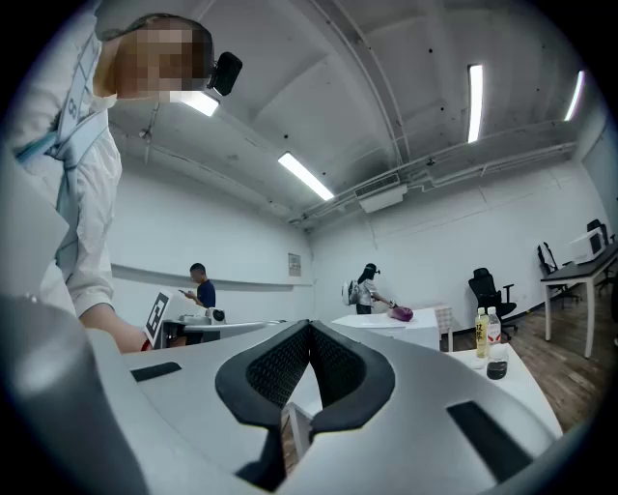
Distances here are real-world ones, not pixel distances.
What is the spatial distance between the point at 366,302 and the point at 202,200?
3268 millimetres

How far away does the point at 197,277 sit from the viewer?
141.6cm

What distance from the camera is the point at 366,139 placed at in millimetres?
2009

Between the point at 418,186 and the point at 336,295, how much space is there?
2928mm

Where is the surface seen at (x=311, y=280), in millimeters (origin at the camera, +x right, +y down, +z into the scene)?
(52, 851, 3848)

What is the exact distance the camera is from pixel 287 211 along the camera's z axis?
311.7cm

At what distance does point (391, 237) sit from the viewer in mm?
2898

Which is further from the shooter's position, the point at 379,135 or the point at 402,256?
the point at 402,256

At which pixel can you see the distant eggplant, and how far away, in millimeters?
(402,312), 432 millimeters

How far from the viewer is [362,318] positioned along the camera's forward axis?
0.651 meters

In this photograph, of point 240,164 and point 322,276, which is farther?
point 322,276

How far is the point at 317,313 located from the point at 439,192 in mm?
4016

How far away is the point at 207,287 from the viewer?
143.2 centimetres

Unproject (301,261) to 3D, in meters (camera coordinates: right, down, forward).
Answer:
(-0.198, 0.320, 3.727)

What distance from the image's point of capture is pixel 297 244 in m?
3.781

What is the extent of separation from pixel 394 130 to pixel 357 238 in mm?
2322

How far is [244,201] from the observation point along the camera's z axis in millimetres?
2808
